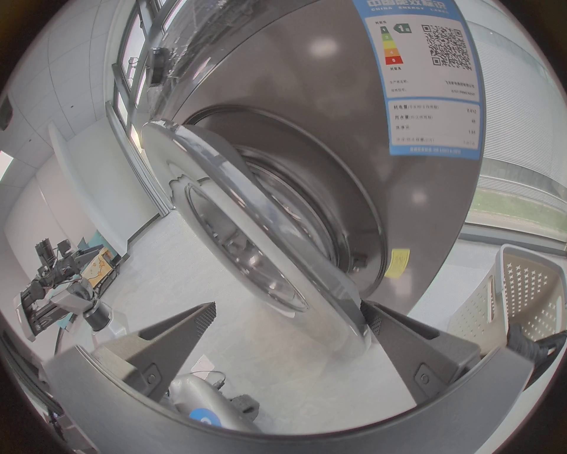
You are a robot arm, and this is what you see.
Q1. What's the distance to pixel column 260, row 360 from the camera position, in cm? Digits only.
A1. 47.4

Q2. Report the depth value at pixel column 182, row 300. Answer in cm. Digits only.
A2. 84.0

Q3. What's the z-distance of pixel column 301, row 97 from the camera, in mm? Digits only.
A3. 88

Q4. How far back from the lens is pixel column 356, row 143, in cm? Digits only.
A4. 9.4

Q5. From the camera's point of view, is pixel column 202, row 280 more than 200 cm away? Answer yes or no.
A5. no

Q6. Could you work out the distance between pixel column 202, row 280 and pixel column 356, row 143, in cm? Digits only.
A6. 110.8

